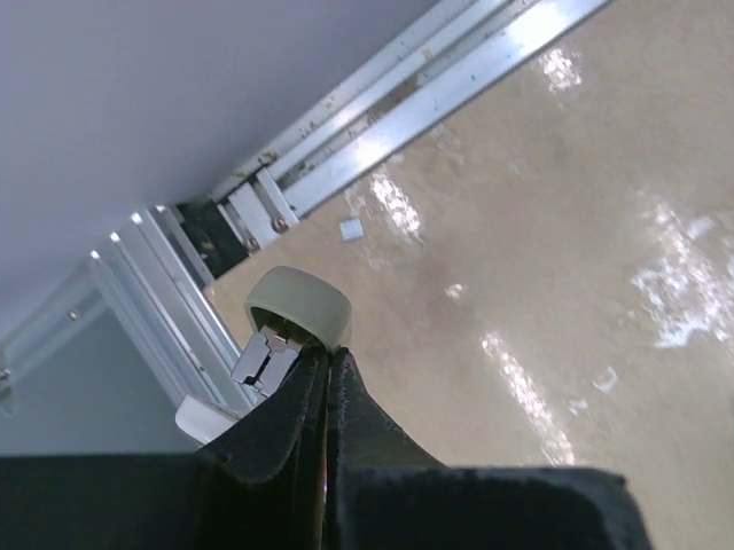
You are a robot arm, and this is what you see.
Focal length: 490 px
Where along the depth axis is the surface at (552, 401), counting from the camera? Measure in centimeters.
Around 28.3 cm
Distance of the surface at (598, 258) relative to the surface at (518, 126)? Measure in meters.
Around 0.078 m
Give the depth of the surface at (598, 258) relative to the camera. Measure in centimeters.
Around 25.2 cm
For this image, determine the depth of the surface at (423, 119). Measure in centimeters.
Around 27.1 cm
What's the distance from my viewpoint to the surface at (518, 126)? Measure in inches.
Around 9.8 in
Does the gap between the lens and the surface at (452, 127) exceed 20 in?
Nope
